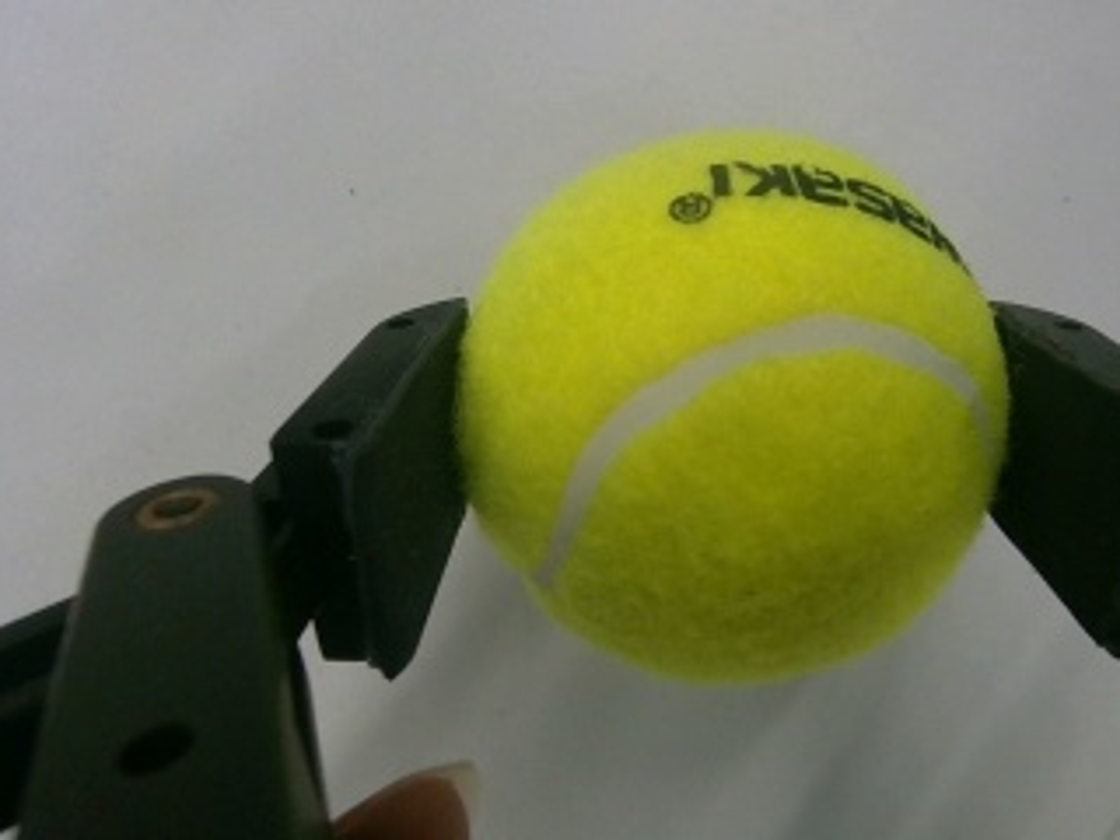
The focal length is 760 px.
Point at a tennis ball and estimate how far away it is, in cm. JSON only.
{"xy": [733, 369], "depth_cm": 6.0}
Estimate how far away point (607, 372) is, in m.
0.06
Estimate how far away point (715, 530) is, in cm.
6.4
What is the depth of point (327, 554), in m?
0.07
